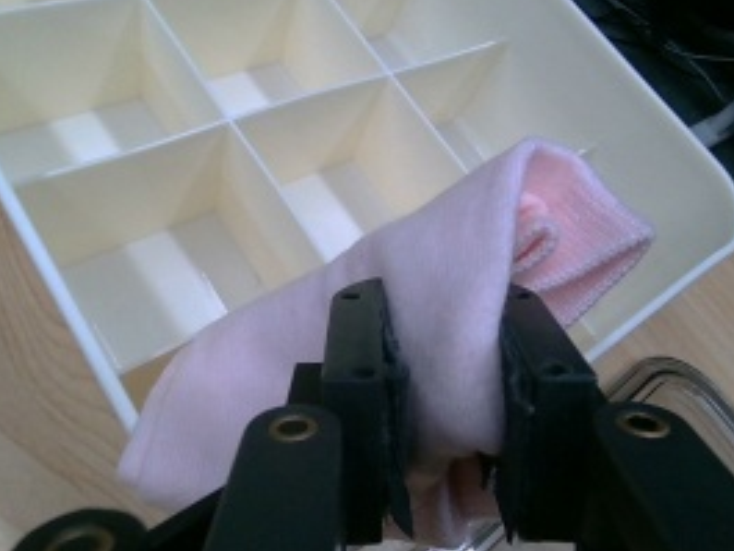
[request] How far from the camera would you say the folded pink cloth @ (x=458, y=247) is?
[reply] ~9.3 centimeters
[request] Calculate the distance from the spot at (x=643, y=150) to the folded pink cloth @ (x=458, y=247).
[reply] ~15.4 centimeters
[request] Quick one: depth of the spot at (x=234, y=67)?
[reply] ~24.7 centimeters
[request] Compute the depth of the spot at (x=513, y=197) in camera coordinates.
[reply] ~9.3 centimeters
